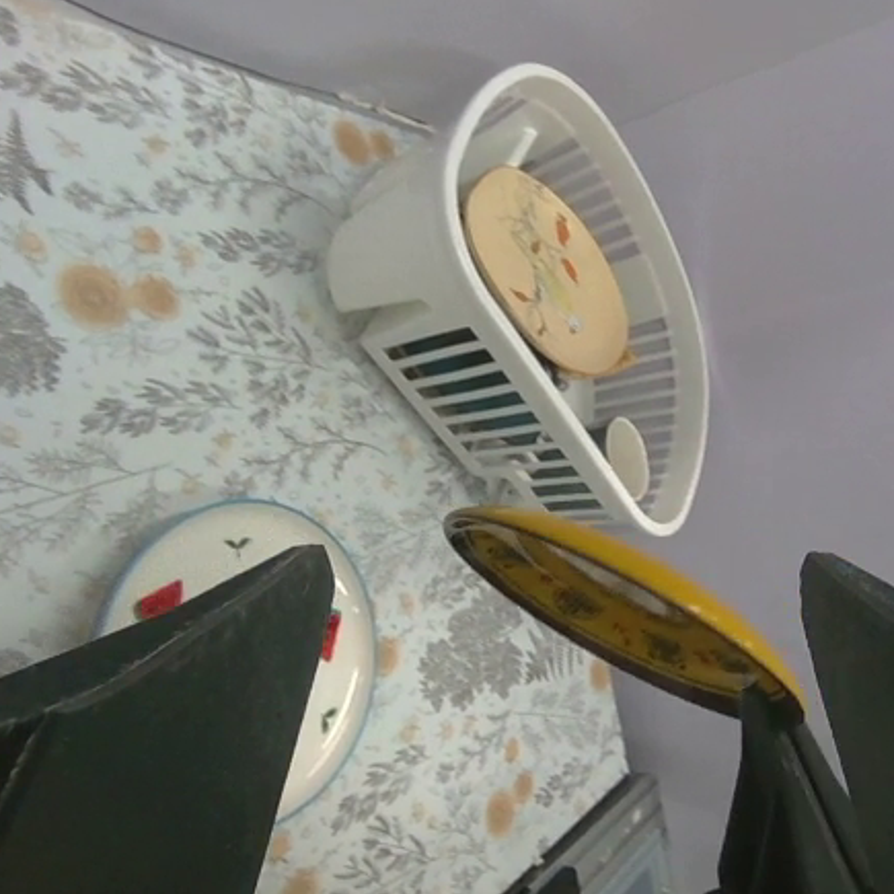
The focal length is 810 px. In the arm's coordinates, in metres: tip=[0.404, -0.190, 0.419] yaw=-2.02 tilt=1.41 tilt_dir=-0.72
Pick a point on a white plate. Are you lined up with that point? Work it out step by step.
White plate: pixel (218, 541)
Going straight down, the gripper lands: left of the image
Error right in the image ≈ 0.180 m
Error up in the image ≈ 0.104 m
Image right, in the arm's axes = (cos(yaw), sin(yaw)) = (cos(-2.02), sin(-2.02)) = (-0.434, -0.901)
Image up, in the arm's axes = (-sin(yaw), cos(yaw)) = (0.901, -0.434)
Move = error right × image right + error up × image up = 0.180 × (-0.434, -0.901) + 0.104 × (0.901, -0.434) = (0.016, -0.207) m
Goal = tip + move = (0.404, -0.190) + (0.016, -0.207) = (0.420, -0.397) m
Distance to move = √(0.016² + (-0.207)²) = 0.208 m
Lined up (within 0.02 m)? 0.208 ≥ 0.02, so no
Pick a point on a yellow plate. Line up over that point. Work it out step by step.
Yellow plate: pixel (615, 601)
Going straight down, the gripper lands: left of the image
Error right in the image ≈ 0.161 m
Error up in the image ≈ 0.032 m
Image right, in the arm's axes = (cos(yaw), sin(yaw)) = (cos(-2.02), sin(-2.02)) = (-0.434, -0.901)
Image up, in the arm's axes = (-sin(yaw), cos(yaw)) = (0.901, -0.434)
Move = error right × image right + error up × image up = 0.161 × (-0.434, -0.901) + 0.032 × (0.901, -0.434) = (-0.041, -0.159) m
Goal = tip + move = (0.404, -0.190) + (-0.041, -0.159) = (0.363, -0.349) m
Distance to move = √((-0.041)² + (-0.159)²) = 0.164 m
Lined up to begin with (within 0.02 m)? 0.164 ≥ 0.02, so no
